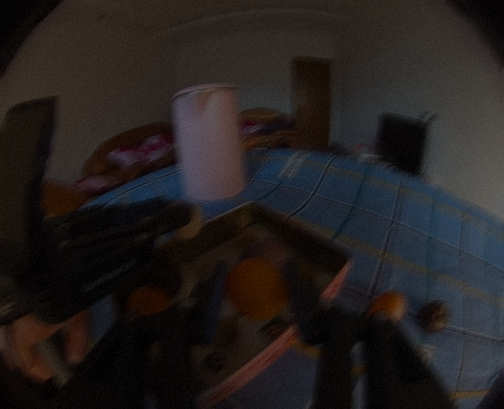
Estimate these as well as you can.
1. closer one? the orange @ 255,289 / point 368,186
The orange @ 255,289
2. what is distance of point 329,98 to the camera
~346.2 centimeters
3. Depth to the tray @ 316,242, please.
~19.4 centimeters
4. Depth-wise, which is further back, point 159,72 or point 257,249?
Point 159,72
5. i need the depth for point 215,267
~10.6 centimeters
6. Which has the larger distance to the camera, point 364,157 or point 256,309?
Point 364,157
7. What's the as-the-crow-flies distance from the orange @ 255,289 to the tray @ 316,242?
~11.4 centimeters
